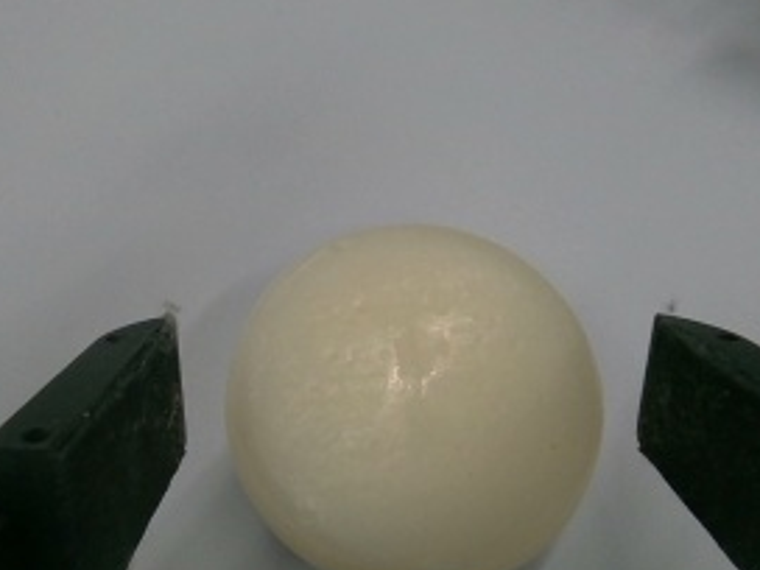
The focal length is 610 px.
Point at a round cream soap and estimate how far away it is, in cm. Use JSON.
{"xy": [412, 392], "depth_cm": 10.0}
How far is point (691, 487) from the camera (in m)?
0.085
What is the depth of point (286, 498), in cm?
9.7
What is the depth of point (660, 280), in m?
0.150
